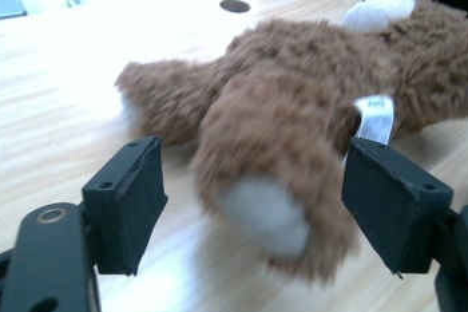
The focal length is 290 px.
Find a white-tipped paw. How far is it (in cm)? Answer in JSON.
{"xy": [266, 217], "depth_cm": 14.2}
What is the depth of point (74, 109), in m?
0.281
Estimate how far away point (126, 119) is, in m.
0.278
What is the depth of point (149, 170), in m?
0.097
